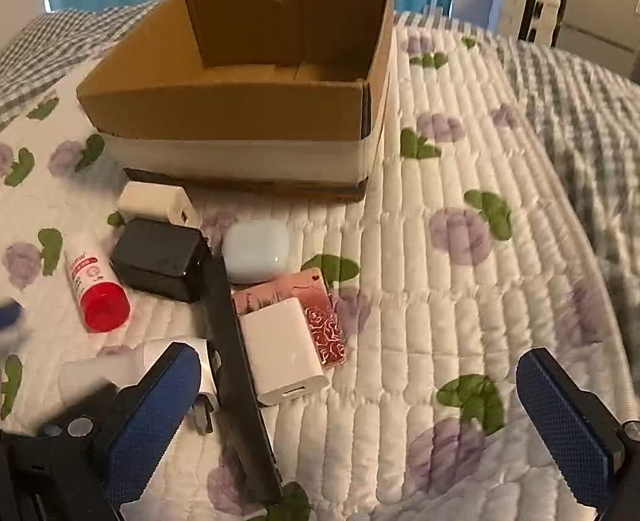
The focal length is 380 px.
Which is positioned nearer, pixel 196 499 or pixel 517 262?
pixel 196 499

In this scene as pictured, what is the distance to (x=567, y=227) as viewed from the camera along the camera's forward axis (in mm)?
206

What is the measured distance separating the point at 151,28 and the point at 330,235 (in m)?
0.252

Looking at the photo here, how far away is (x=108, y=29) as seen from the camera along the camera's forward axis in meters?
0.480

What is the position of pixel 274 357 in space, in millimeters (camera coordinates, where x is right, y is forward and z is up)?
(-25, 198, -52)

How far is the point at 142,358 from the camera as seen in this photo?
0.608ft

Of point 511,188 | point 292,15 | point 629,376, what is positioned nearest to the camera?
point 629,376

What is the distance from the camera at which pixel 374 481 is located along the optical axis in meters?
0.172

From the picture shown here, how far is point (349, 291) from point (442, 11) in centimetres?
208.9

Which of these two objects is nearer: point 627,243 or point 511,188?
point 627,243

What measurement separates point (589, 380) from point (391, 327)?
116 millimetres

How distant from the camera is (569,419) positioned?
0.069 meters

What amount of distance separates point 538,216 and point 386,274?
0.368 feet

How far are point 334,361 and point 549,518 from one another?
0.143 meters

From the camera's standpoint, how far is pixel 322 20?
315mm

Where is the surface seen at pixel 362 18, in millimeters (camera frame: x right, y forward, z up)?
(35, 304, 228)

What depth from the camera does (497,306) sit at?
20.1 cm

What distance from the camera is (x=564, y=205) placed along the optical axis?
0.218 m

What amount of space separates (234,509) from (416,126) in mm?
318

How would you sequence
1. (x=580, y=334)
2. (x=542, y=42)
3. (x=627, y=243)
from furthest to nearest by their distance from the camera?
(x=542, y=42), (x=627, y=243), (x=580, y=334)

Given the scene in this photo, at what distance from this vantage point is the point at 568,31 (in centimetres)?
113.4

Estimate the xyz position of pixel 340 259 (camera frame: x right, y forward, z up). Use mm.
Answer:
(14, 259, 0)
